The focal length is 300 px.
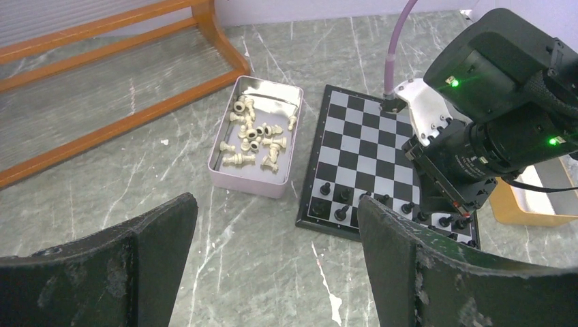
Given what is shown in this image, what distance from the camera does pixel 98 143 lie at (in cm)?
44.5

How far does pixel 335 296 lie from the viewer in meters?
0.396

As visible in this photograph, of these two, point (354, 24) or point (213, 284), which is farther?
point (354, 24)

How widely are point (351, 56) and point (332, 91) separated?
0.442 ft

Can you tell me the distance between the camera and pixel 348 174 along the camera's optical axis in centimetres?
47.2

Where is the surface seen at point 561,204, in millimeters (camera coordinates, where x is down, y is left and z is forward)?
(66, -464, 494)

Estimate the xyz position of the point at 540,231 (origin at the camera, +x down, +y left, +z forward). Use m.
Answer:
(0.110, -0.422, 0.487)

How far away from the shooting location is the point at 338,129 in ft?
1.689

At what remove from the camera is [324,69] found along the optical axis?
0.606 m

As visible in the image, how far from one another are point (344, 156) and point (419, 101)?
0.191 meters

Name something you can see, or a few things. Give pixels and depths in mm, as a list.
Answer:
- board (382,136): 518 mm
- tin (249,182): 421 mm

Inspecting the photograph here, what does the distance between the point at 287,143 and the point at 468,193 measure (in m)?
0.281

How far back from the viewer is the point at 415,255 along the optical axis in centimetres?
8.3

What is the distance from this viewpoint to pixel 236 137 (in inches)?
19.42

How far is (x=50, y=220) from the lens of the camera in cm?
39.6

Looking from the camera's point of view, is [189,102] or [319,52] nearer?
[189,102]

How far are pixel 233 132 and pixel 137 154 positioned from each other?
154mm

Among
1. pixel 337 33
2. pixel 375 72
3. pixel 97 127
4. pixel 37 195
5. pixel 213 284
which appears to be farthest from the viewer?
pixel 337 33
